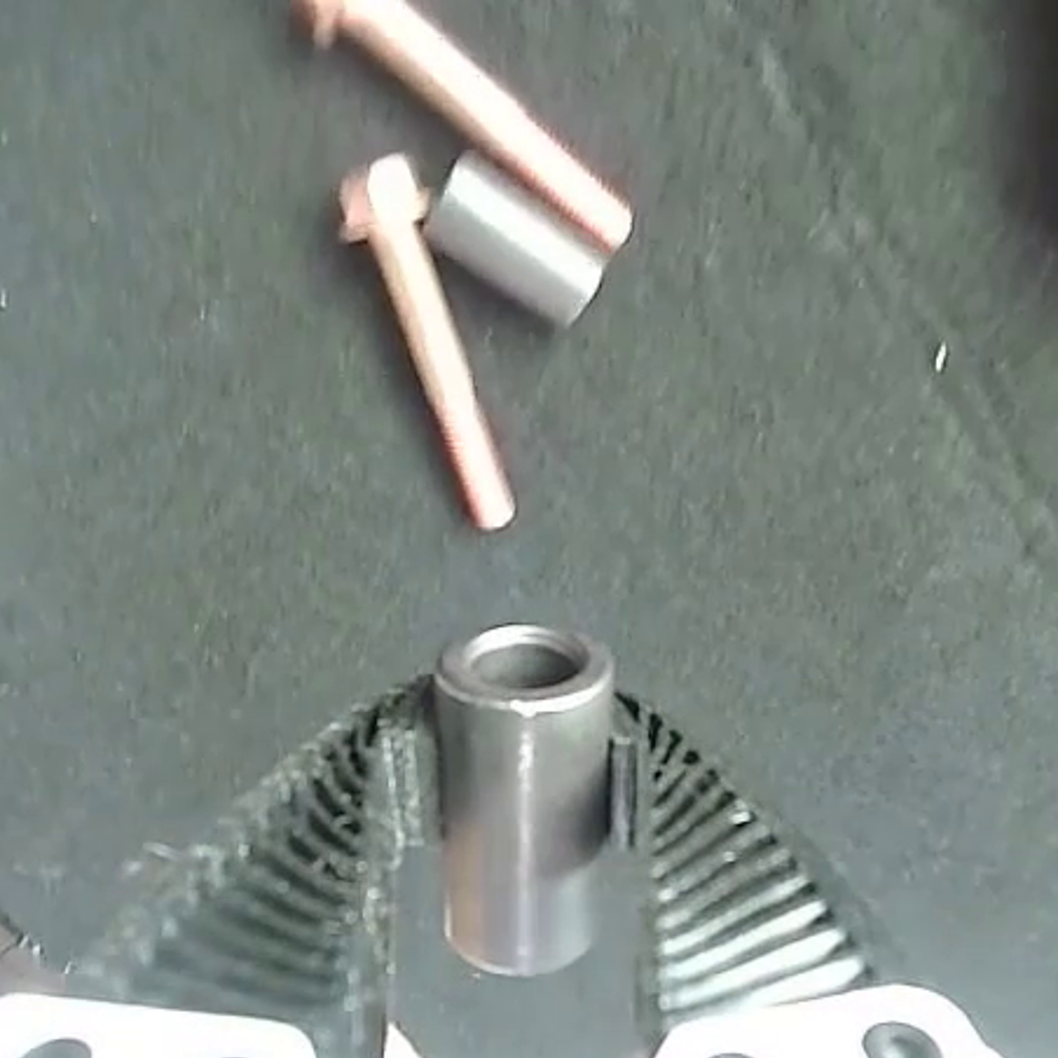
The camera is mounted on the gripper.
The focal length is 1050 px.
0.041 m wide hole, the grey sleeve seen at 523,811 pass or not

yes

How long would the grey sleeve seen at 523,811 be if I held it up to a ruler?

0.04 m

